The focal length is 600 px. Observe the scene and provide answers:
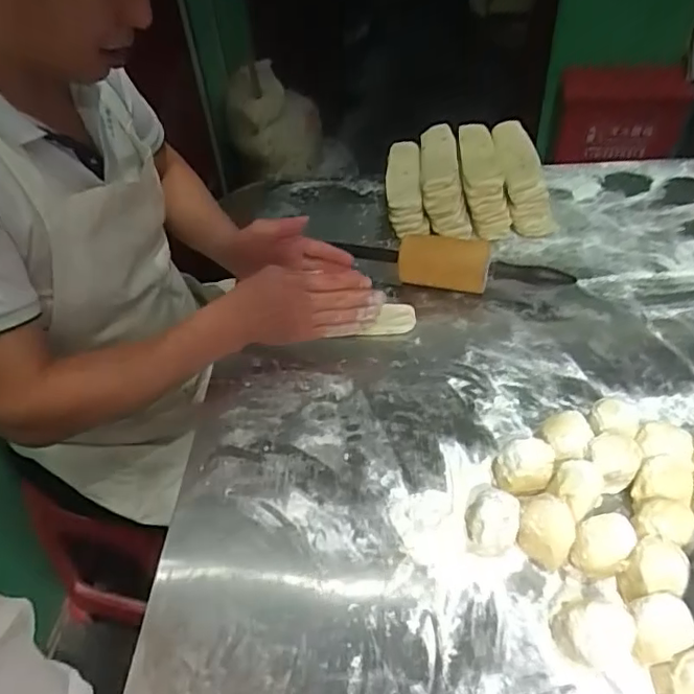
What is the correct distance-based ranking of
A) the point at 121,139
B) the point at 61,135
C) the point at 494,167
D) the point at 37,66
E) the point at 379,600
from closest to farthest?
the point at 379,600
the point at 37,66
the point at 61,135
the point at 121,139
the point at 494,167

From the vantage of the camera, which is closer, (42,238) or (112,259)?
(42,238)

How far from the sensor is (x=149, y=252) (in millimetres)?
839

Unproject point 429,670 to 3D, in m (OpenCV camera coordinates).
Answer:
(0.068, 0.270, 0.498)

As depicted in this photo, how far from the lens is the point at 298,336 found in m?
0.72

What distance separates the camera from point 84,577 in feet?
3.97

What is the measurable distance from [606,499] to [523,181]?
0.47m

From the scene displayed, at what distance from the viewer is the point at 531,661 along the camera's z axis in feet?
1.63

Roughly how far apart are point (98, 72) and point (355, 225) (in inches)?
17.97

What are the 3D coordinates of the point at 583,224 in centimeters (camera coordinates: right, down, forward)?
(36.3, -18.9, 91.7)

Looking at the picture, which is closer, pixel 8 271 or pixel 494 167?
pixel 8 271

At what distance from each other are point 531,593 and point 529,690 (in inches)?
3.11

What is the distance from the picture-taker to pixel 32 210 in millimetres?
642

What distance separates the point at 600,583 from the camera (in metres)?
0.53

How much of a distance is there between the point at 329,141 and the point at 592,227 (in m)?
1.54

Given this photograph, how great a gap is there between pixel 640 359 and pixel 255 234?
1.685 ft

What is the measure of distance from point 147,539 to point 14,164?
25.96 inches

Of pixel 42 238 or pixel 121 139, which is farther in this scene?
pixel 121 139

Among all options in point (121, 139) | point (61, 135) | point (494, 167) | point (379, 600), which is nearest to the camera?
point (379, 600)

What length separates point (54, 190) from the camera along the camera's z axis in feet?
2.17

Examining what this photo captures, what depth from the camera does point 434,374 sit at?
72.6 centimetres

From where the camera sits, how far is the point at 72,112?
66.3 cm

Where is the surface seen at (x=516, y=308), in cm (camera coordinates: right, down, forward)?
(22.7, -5.1, 79.9)
